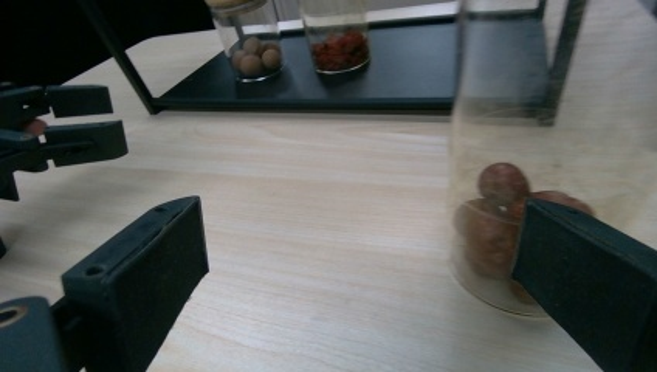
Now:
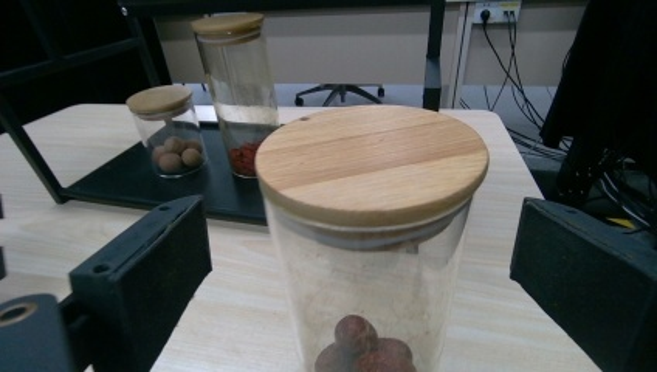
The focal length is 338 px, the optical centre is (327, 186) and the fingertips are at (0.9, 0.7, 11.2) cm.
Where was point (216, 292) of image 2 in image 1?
[321, 172]
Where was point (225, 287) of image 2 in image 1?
[330, 168]
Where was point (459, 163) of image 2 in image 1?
out of view
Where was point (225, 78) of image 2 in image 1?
out of view
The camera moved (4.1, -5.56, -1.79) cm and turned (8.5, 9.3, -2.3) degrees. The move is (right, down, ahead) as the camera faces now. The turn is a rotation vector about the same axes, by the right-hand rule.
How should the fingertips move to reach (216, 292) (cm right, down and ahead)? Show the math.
Match in image 1: (321, 172)
Lens distortion: small
Without the rotation = (321, 172) rotated by (-8.5, -9.3, 2.3) degrees = (265, 221)
Disparity in y = 221 - 292 = -71 px
Pixels from centre = 221 - 186 = 35 px
Depth = (focal length · move down - pixels from centre · move ahead) / disparity = (338 · (-5.56) - 35 · (-1.79)) / (-71) = (-1879.28 - (-62.65)) / (-71) = -1816.63 / (-71) = 25.6 cm
Right of the camera = (x - centre x) · depth / focal length = (216 - 327) · 25.6 / 338 = -8.4 cm
Down from the camera = (y - centre y) · depth / focal length = (292 - 186) · 25.6 / 338 = 8.0 cm
From the fingertips = (right, down, depth) - fingertips = (-8.4, 8.0, 25.6) - (0.9, 0.7, 11.2) = (-9.3, 7.3, 14.4) cm
Would closing now pinch that exact spot? no
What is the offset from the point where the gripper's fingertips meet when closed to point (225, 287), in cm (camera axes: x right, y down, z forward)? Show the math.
Match in image 1: (330, 168)
Lens distortion: small
Without the rotation = (330, 168) rotated by (-8.5, -9.3, 2.3) degrees = (274, 217)
Disparity in y = 217 - 287 = -70 px
Pixels from centre = 217 - 186 = 31 px
Depth = (focal length · move down - pixels from centre · move ahead) / disparity = (338 · (-5.56) - 31 · (-1.79)) / (-70) = (-1879.28 - (-55.49)) / (-70) = -1823.79 / (-70) = 26.1 cm
Right of the camera = (x - centre x) · depth / focal length = (225 - 327) · 26.1 / 338 = -7.9 cm
Down from the camera = (y - centre y) · depth / focal length = (287 - 186) · 26.1 / 338 = 7.8 cm
From the fingertips = (right, down, depth) - fingertips = (-7.9, 7.8, 26.1) - (0.9, 0.7, 11.2) = (-8.8, 7.1, 14.9) cm
Would closing now pinch that exact spot? no
